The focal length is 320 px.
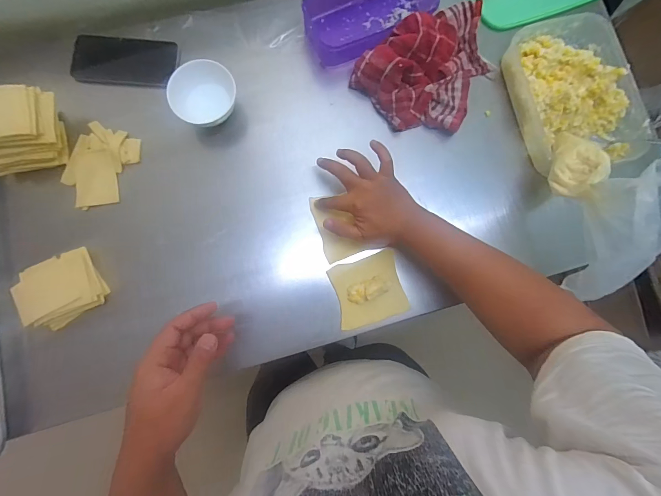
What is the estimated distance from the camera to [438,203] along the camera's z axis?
1.759 feet

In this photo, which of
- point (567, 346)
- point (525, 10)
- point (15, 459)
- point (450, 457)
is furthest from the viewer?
point (15, 459)

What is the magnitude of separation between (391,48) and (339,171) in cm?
21.7

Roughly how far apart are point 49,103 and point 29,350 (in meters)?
0.37

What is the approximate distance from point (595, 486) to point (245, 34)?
2.231ft

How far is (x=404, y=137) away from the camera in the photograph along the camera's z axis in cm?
54.5

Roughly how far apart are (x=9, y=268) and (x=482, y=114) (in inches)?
32.03

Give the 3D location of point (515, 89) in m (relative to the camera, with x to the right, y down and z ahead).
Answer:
(0.308, -0.265, 0.530)

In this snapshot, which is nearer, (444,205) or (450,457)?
(450,457)

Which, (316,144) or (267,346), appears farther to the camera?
(316,144)

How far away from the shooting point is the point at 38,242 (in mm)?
541

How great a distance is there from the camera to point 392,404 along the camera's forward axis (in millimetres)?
367

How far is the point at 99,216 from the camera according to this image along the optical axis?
498 millimetres

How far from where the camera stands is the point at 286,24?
0.54 metres

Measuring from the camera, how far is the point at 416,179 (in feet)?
1.79

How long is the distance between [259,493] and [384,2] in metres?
0.72

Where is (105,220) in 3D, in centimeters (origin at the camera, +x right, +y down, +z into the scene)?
(-35.4, -4.3, 49.7)

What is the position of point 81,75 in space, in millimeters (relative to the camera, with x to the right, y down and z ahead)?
(-413, -287, 518)

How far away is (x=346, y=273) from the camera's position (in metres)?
0.51

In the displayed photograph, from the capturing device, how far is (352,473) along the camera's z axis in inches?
11.21

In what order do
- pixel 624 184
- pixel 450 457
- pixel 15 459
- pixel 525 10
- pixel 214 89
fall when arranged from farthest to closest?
1. pixel 15 459
2. pixel 525 10
3. pixel 214 89
4. pixel 624 184
5. pixel 450 457

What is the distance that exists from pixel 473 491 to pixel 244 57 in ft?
2.05

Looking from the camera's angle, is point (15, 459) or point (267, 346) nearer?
point (267, 346)
